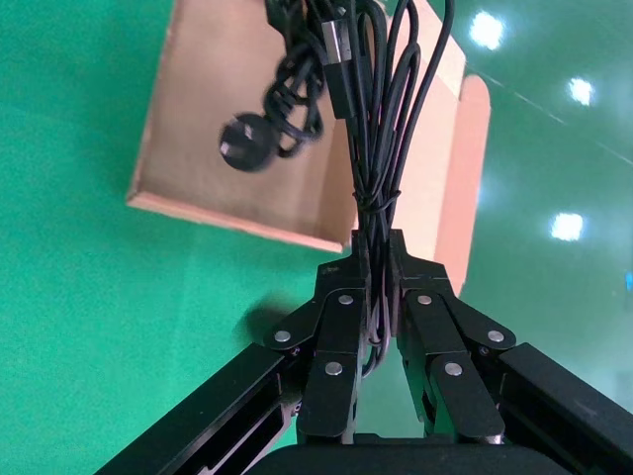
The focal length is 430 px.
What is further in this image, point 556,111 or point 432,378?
point 556,111

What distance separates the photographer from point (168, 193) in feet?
1.140

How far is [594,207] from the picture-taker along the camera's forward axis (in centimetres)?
66.0

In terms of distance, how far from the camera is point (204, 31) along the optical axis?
1.195 feet

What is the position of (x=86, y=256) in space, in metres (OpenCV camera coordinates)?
(-0.165, 0.014, 0.325)

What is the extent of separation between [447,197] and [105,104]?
1.165 feet

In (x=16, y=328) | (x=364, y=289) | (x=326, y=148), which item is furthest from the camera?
(x=326, y=148)

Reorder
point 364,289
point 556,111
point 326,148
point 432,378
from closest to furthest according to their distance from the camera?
point 432,378 → point 364,289 → point 326,148 → point 556,111

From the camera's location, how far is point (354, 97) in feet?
0.424

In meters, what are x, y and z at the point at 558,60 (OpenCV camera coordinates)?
(0.362, -0.265, 0.616)

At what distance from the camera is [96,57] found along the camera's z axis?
0.331m

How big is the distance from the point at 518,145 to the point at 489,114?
0.076 meters

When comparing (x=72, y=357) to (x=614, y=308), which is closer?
(x=72, y=357)

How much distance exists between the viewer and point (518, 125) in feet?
1.863

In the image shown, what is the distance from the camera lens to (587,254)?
64.6cm

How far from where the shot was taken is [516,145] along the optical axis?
566 mm

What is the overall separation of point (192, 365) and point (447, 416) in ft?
1.041

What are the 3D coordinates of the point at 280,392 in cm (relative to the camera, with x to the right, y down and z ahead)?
(-0.8, 3.5, 9.7)

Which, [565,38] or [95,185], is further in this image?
[565,38]

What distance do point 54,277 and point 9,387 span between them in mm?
77

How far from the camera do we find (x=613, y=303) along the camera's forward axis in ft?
2.244

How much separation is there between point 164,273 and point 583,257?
0.612 m

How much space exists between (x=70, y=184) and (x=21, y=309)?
0.091 m
